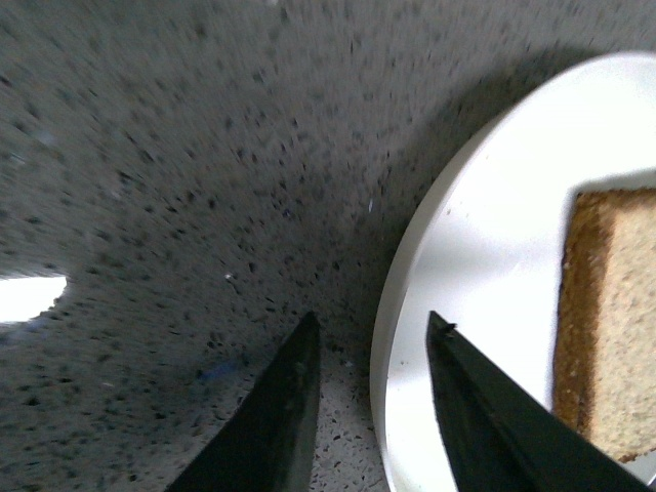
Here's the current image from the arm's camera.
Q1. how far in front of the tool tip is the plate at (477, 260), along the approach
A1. 0.035 m.

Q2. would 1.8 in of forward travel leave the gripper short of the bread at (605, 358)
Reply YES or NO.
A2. NO.

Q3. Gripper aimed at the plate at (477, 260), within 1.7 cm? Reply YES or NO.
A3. NO.

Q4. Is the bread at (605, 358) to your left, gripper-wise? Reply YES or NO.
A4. NO.

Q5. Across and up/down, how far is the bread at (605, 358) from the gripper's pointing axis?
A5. Right by 0.093 m, down by 0.043 m.

